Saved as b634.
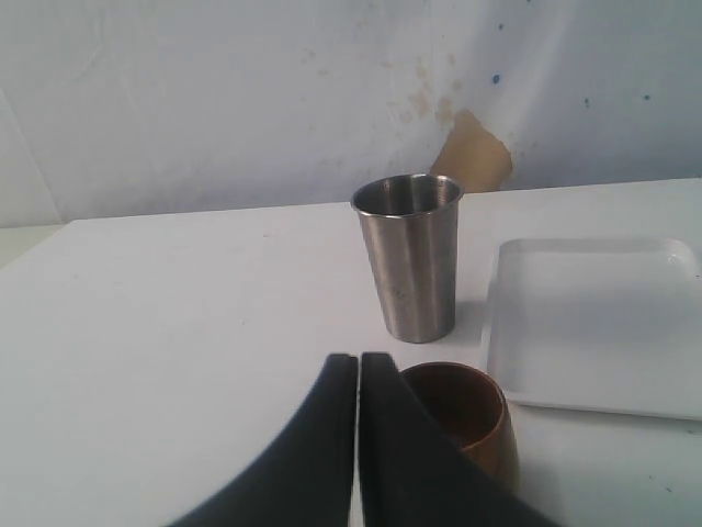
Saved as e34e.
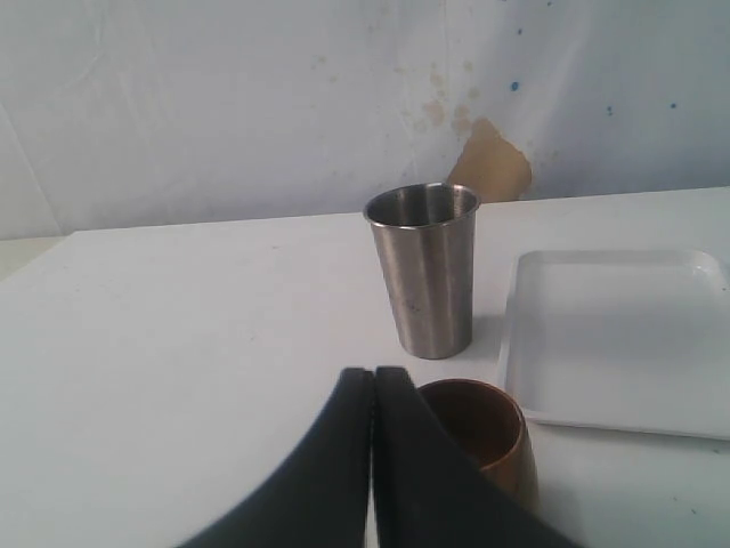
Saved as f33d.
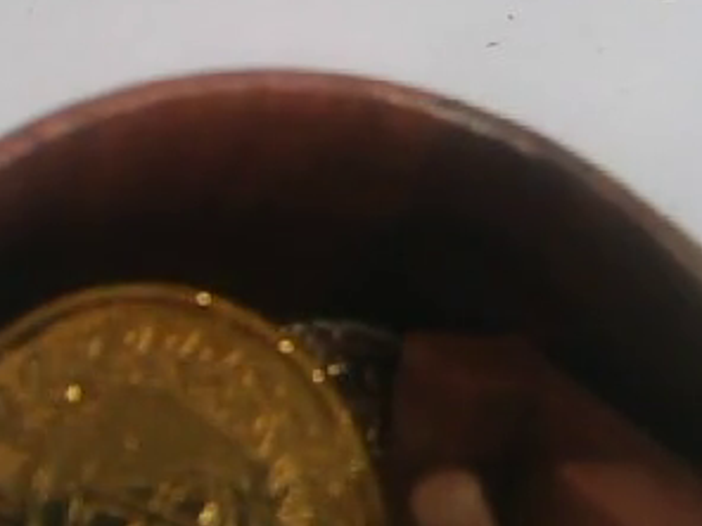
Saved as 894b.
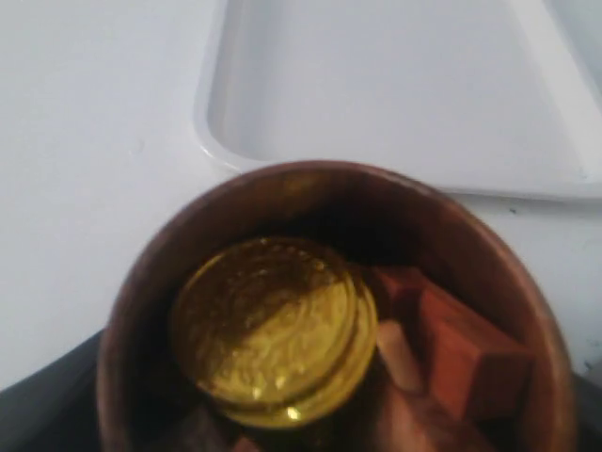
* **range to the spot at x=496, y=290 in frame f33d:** 10.3 centimeters
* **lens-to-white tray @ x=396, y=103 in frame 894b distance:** 21.6 centimeters
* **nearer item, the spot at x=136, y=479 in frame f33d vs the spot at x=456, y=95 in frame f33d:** the spot at x=136, y=479 in frame f33d
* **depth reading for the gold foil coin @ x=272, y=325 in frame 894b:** 8.1 centimeters
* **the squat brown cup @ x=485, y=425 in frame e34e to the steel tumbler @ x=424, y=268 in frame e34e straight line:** 12.2 centimeters
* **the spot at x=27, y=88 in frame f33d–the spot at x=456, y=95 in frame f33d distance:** 19.3 centimeters
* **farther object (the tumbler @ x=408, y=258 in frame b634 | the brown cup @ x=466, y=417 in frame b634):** the tumbler
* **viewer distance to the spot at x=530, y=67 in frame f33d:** 39.2 centimeters
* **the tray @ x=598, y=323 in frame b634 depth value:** 42.3 centimeters
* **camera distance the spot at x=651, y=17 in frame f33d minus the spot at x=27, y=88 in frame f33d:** -9.6 centimeters
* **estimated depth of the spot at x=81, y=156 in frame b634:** 81.8 centimeters
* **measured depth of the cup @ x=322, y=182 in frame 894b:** 8.8 centimeters
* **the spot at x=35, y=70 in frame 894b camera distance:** 20.9 centimeters
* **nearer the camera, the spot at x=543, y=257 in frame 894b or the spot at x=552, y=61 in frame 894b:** the spot at x=543, y=257 in frame 894b
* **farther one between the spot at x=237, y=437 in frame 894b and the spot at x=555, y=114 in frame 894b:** the spot at x=555, y=114 in frame 894b
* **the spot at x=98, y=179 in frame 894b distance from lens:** 17.7 centimeters
